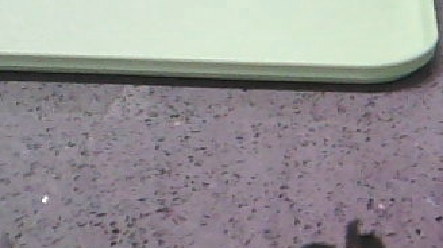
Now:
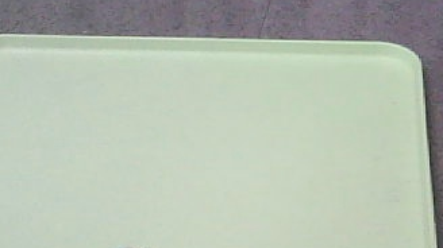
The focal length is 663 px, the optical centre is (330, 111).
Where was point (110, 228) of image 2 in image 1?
[69, 19]
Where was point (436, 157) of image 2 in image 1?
out of view
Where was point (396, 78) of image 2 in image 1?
out of view
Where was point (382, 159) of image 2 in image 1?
out of view
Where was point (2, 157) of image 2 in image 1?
out of view
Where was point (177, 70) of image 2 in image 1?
out of view
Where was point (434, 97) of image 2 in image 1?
out of view
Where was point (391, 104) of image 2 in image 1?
out of view
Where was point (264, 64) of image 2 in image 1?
out of view
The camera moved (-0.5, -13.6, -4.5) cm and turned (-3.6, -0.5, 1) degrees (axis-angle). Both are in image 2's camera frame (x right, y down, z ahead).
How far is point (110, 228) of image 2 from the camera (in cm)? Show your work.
Match in image 1: (69, 19)
Lens distortion: small
Without the rotation = (69, 19) rotated by (3.6, 0.5, -1) degrees = (71, -19)
Parallax in y = -19 - 228 = -247 px
Pixels from centre = -19 - 111 = -130 px
Depth = (focal length × move down - pixels from centre × move ahead) / parallax = (663 × (-13.6) - (-130) × (-4.5)) / (-247) = (-9016.8 - 585) / (-247) = -9601.8 / (-247) = 38.9 cm
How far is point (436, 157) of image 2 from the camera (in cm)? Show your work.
Match in image 1: out of view, so can't triangulate
Depth by eye ≈ 44.4 cm
